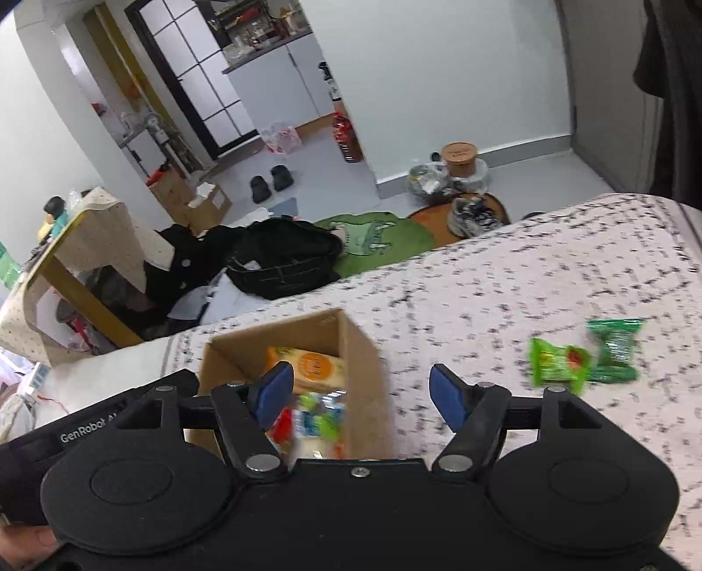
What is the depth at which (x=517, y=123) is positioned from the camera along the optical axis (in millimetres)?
1115

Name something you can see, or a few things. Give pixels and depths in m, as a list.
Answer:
- bedspread [505, 281]: 0.333 m

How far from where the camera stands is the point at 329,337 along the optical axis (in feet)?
0.988

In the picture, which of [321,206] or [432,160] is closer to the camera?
[432,160]

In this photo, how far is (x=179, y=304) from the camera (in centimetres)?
124.5

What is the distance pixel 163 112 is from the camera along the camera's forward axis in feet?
7.522

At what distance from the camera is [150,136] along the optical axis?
7.019 ft

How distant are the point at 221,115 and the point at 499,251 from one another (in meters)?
3.013

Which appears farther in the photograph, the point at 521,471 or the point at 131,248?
the point at 131,248

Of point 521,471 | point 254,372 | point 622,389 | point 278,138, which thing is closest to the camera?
point 521,471

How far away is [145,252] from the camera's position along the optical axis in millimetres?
862

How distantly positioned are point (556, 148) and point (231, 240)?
1.507 meters

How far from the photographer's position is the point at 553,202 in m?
1.018

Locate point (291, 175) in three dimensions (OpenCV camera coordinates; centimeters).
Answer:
(-40.7, -67.5, 183.5)

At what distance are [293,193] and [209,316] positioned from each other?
898mm

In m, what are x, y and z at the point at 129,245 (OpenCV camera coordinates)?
(-0.763, -0.146, 0.881)

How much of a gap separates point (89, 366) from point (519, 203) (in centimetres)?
141.9

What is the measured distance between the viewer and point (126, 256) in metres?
0.948
